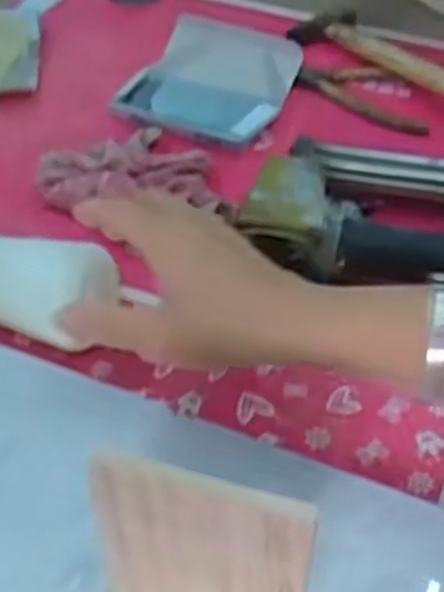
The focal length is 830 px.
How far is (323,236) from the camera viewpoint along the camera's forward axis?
512 mm

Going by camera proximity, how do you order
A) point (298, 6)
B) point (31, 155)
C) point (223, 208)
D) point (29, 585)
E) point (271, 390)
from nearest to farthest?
point (29, 585) → point (271, 390) → point (223, 208) → point (31, 155) → point (298, 6)

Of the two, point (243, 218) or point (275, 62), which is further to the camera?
point (275, 62)

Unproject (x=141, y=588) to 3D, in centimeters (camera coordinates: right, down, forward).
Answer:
(-3.6, 13.2, 37.2)

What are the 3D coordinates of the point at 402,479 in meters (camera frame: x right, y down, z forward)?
(0.098, 0.100, 0.449)

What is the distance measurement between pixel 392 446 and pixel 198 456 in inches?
4.38

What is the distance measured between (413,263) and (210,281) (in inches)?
6.68

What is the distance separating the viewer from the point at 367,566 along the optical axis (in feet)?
1.30

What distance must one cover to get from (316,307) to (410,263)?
144 millimetres

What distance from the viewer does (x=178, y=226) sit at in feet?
1.43

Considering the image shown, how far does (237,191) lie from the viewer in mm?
654

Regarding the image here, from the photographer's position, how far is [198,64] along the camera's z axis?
0.74 m

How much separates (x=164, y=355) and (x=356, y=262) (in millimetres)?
157

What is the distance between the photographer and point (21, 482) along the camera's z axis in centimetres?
42.4

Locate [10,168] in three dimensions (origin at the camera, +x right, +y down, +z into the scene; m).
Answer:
(-0.173, -0.104, 0.692)

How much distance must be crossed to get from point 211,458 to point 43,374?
0.12m

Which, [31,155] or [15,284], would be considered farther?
[31,155]

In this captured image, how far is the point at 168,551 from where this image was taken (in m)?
0.34

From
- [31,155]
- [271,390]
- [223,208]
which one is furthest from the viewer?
[31,155]

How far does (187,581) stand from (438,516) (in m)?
0.14

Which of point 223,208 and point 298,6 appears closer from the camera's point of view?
point 223,208

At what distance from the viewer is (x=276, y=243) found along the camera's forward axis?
0.50 m

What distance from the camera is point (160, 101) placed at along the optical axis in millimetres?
714
